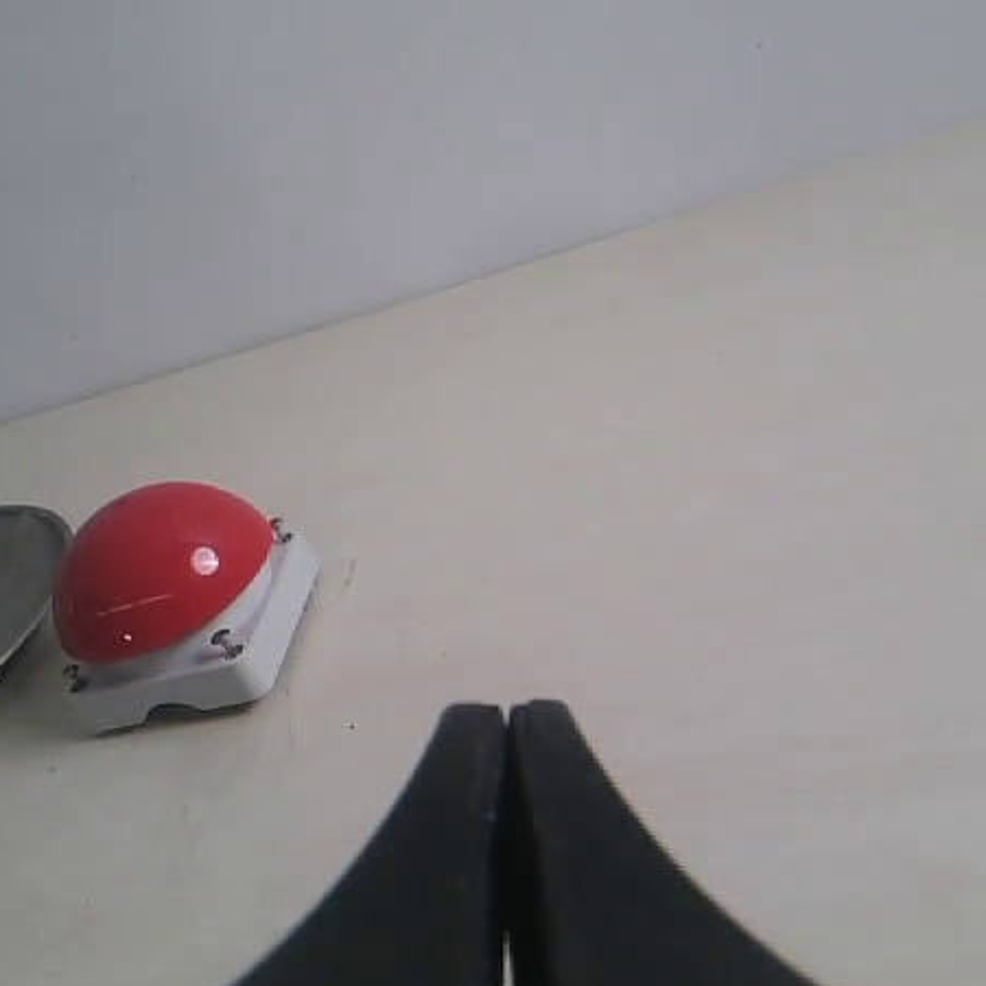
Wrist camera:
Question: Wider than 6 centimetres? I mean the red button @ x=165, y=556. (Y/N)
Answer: Y

